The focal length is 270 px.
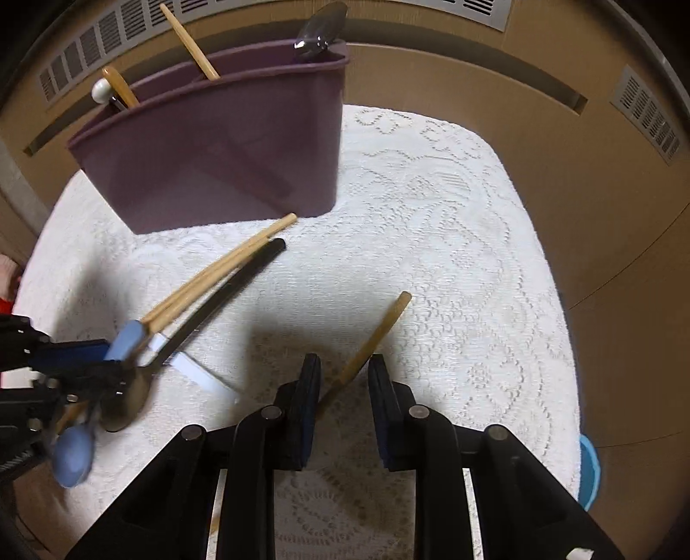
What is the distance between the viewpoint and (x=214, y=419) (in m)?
0.115

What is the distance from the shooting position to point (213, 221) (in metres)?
0.167

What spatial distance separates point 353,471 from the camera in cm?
10.8

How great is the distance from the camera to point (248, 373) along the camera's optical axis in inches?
5.02

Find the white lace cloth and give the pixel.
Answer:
(453, 241)

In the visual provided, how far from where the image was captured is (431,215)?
179 mm

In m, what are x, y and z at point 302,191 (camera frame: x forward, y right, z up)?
(0.152, -0.025, 0.061)

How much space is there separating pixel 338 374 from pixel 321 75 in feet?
0.468

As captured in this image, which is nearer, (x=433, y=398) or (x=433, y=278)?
(x=433, y=398)

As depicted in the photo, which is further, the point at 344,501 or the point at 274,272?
the point at 274,272

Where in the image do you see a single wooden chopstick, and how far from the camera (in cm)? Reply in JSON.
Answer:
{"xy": [375, 336], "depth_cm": 13.9}

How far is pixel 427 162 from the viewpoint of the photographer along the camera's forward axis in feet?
0.676

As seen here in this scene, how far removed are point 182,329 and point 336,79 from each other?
153mm

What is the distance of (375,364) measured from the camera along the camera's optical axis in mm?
111

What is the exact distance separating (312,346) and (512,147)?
0.338 metres

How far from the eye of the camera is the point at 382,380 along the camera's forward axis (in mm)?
99

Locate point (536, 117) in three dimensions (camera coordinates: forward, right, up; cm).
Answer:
(20.4, 23.2, 21.1)

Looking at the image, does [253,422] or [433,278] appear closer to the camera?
[253,422]

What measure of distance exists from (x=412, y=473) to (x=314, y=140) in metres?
0.177
